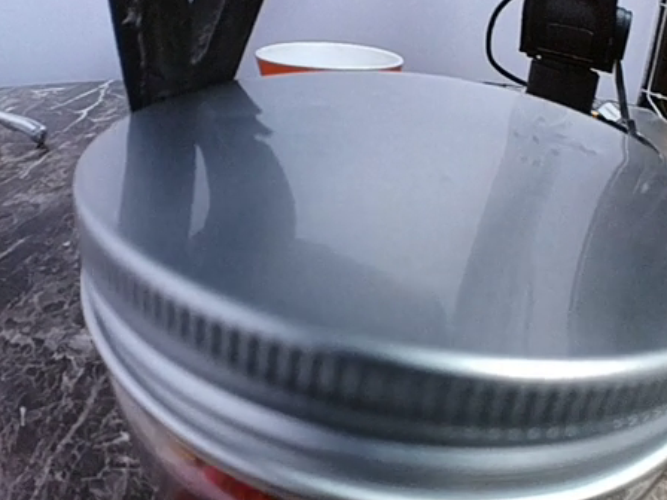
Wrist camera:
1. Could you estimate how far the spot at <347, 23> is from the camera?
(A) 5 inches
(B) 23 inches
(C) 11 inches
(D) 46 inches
B
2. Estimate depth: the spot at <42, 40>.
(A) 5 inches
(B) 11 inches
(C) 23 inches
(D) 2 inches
C
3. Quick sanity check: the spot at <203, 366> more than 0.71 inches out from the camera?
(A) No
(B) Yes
B
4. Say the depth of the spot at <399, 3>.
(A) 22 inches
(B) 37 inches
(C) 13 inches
A
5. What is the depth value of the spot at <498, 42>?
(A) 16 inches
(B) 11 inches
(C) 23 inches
C
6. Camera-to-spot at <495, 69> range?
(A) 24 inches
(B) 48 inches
A
